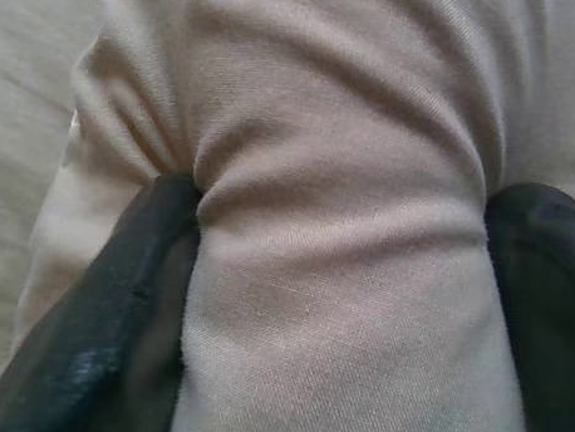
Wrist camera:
> Estimate depth: the surface at (62, 309). I need it in cm.
Depth: 6.5 centimeters.
> Estimate depth: the surface at (318, 335). I need it in cm.
Depth: 6.7 centimeters.
> Estimate depth: the surface at (93, 387). I need it in cm.
Depth: 5.6 centimeters.
> Estimate depth: the surface at (241, 249). I need it in cm.
Depth: 7.4 centimeters.
> Estimate depth: the surface at (306, 368). I need it in cm.
Depth: 6.6 centimeters.
> Estimate depth: the surface at (441, 172). I need it in cm.
Depth: 7.6 centimeters.
> Calculate the distance from the surface at (441, 172) to the surface at (62, 309). I need it in cm.
They're about 5.5 centimeters apart.
> the depth at the surface at (573, 255)? I need it in cm.
6.8 centimeters.
